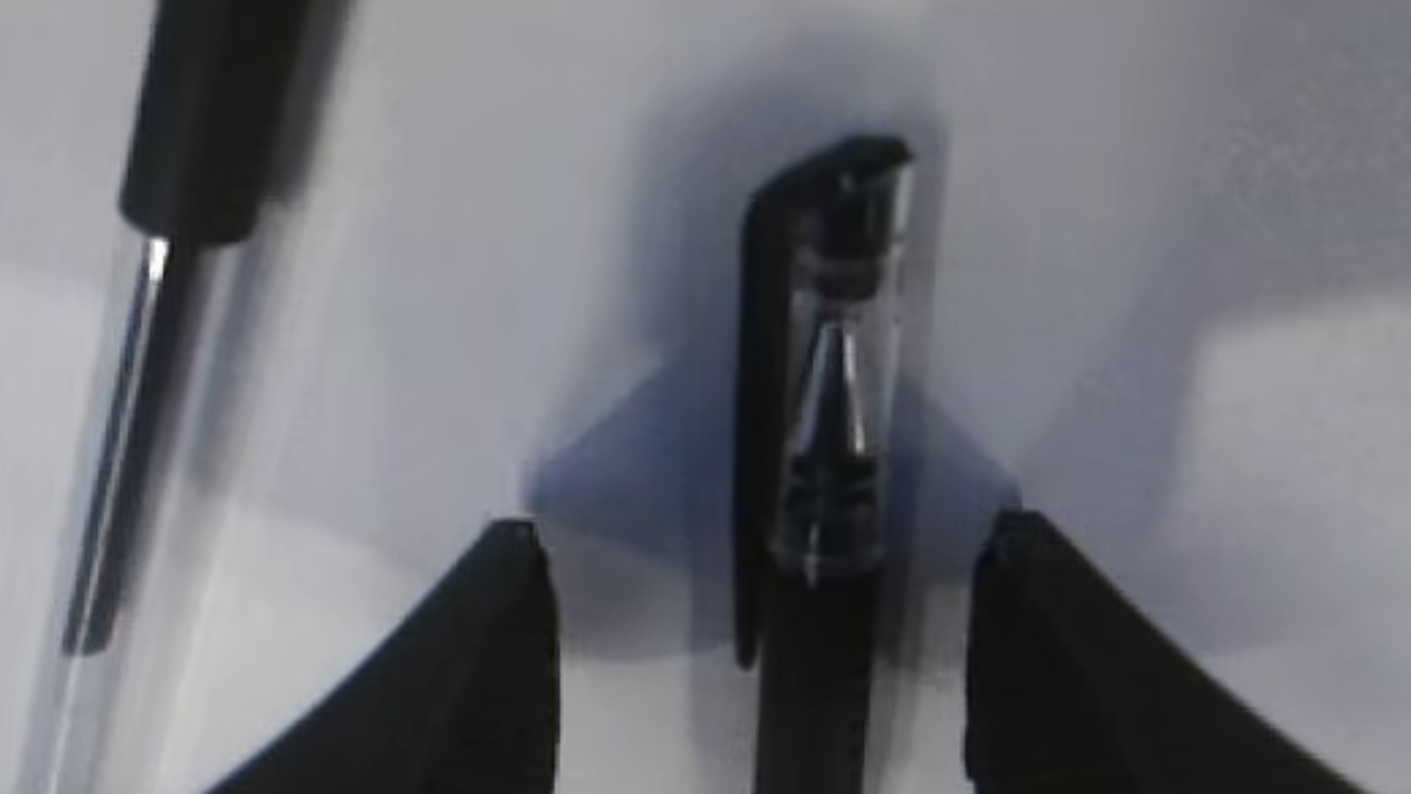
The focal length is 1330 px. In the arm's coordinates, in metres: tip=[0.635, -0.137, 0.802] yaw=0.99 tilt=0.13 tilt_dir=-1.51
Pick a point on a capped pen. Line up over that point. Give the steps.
Capped pen: pixel (825, 493)
Where the gripper would land: (753, 557)
Offset right in the image ≈ 0.006 m
Offset up in the image ≈ 0.012 m
Image right, in the arm's axes = (cos(yaw), sin(yaw)) = (cos(0.99), sin(0.99)) = (0.549, 0.836)
Image up, in the arm's axes = (-sin(yaw), cos(yaw)) = (-0.836, 0.549)
Move = offset right * image right + offset up * image up = 0.006 * (0.549, 0.836) + 0.012 * (-0.836, 0.549) = (-0.007, 0.012) m
Target = tip + move = (0.635, -0.137) + (-0.007, 0.012) = (0.628, -0.125) m
Distance to move = sqrt((-0.007)^2 + 0.012^2) = 0.014 m
Lined up already (within 0.02 m)? 0.014 < 0.02, so yes
